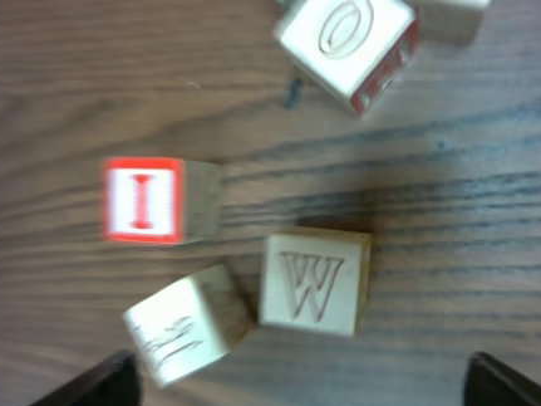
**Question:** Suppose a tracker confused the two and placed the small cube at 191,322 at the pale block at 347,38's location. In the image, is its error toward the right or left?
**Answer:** right

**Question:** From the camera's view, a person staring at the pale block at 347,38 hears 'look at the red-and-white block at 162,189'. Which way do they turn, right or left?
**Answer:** left

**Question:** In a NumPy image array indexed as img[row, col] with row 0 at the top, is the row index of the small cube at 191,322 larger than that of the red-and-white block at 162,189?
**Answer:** yes

